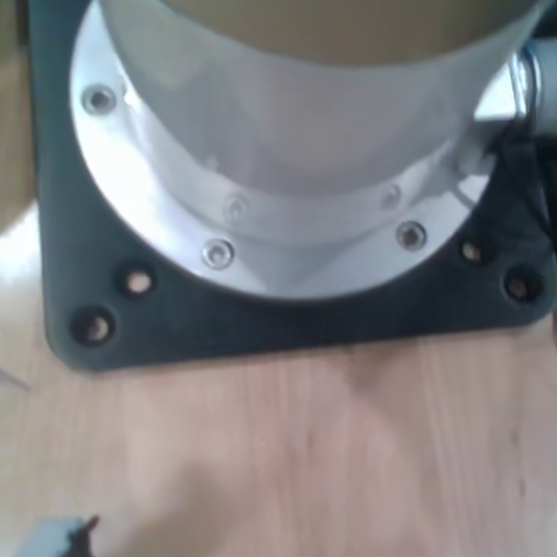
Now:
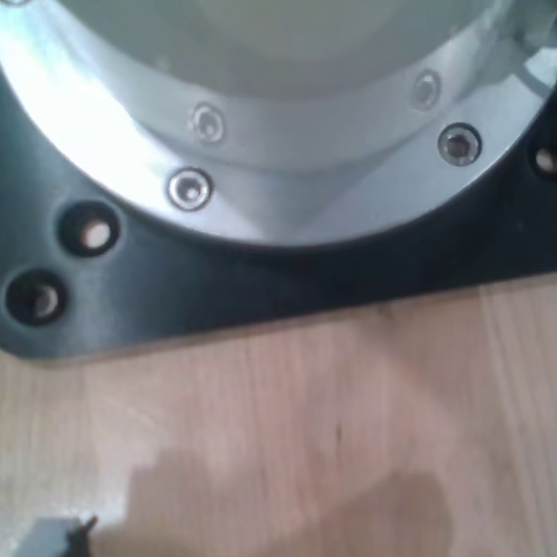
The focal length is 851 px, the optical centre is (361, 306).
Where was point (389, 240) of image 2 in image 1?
[359, 297]
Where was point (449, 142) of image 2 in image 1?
[404, 233]
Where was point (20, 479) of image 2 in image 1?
[66, 462]
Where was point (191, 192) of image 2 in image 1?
[217, 256]
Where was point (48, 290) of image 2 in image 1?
[100, 321]
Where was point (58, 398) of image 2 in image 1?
[99, 402]
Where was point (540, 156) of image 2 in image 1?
[466, 248]
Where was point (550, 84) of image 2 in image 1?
[475, 200]
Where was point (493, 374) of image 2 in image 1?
[425, 403]
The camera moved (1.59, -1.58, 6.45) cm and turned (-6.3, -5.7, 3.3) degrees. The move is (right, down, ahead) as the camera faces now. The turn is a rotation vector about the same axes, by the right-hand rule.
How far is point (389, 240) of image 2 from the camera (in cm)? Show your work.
Match in image 1: (359, 297)
Lens distortion: small
Corrected for the turn = (359, 297) rotated by (6.3, 5.7, -3.3) degrees = (441, 200)
Parallax in x = 441 - 389 = 52 px
Pixels from centre = 441 - 361 = 80 px
Depth = (focal length * move right - pixels from centre * move ahead) / parallax = (851 * 1.59 - 80 * 6.45) / 52 = (1353.09 - 516) / 52 = 837.09 / 52 = 16.1 cm
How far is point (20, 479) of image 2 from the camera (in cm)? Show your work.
Match in image 1: (66, 462)
Lens distortion: small
Corrected for the turn = (66, 462) rotated by (6.3, 5.7, -3.3) degrees = (168, 377)
Parallax in x = 168 - 20 = 148 px
Pixels from centre = 168 - 361 = -193 px
Depth = (focal length * move right - pixels from centre * move ahead) / parallax = (851 * 1.59 - (-193) * 6.45) / 148 = (1353.09 - (-1244.85)) / 148 = 2597.94 / 148 = 17.6 cm
